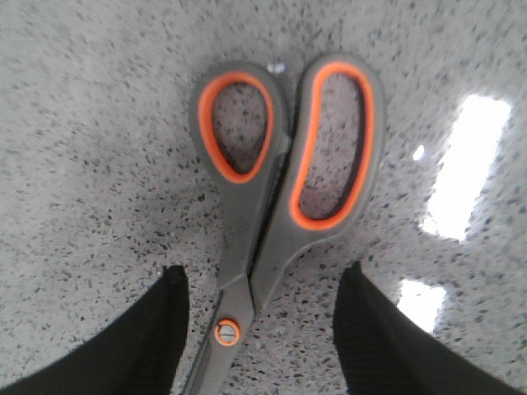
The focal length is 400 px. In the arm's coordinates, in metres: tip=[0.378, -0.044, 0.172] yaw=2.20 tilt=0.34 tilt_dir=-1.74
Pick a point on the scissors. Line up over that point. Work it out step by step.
Scissors: pixel (268, 230)
Going straight down, the gripper lands at: (287, 252)
Offset right in the picture ~ -0.008 m
Offset up in the picture ~ 0.007 m
Picture right, in the arm's axes = (cos(yaw), sin(yaw)) = (cos(2.20), sin(2.20)) = (-0.589, 0.808)
Picture up, in the arm's axes = (-sin(yaw), cos(yaw)) = (-0.808, -0.589)
Move = offset right * picture right + offset up * picture up = -0.008 * (-0.589, 0.808) + 0.007 * (-0.808, -0.589) = (-0.001, -0.011) m
New position = tip + move = (0.378, -0.044) + (-0.001, -0.011) = (0.377, -0.055) m
Distance to move = sqrt((-0.001)**2 + (-0.011)**2) = 0.011 m
Lined up before moving (within 0.02 m)? 0.011 < 0.02, so yes
